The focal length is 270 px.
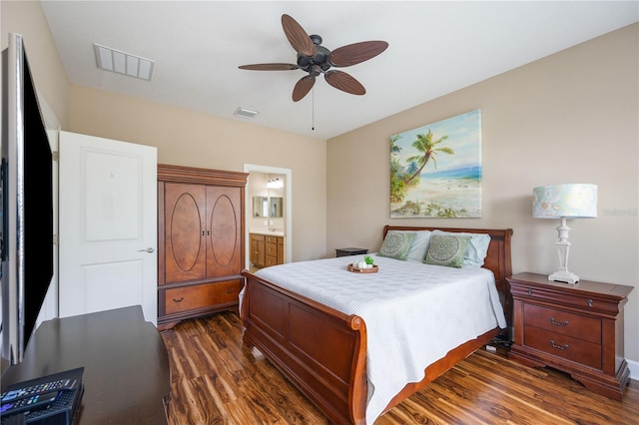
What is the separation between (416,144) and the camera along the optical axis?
367cm

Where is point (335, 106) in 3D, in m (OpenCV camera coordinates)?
(0.23, -1.46, 3.74)

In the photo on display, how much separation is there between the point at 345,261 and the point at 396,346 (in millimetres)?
1540

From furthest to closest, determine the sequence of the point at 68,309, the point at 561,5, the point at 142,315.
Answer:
the point at 68,309 → the point at 561,5 → the point at 142,315

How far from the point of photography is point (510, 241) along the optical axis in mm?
2814

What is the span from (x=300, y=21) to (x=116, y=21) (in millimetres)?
1430

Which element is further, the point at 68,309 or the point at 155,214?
the point at 155,214

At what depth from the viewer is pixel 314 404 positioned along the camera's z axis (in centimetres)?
184

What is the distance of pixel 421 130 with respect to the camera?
3.61 m

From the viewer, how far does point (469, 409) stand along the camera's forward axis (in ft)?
5.91

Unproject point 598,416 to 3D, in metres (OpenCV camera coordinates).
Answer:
(1.78, 1.30, 1.74)

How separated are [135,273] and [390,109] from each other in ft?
12.2

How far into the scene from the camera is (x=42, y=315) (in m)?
2.13

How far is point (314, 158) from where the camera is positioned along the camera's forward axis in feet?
17.1

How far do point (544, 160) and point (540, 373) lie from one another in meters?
1.90

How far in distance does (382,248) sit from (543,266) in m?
1.63

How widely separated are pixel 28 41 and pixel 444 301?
128 inches

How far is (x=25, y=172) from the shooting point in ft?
2.36

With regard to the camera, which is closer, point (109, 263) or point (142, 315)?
point (142, 315)

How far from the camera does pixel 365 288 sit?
1995 millimetres

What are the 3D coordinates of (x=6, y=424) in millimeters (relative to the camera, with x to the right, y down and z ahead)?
(-734, 498, 642)

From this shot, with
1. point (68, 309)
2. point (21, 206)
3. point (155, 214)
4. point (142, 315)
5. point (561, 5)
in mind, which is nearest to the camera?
point (21, 206)

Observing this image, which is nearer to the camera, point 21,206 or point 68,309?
point 21,206
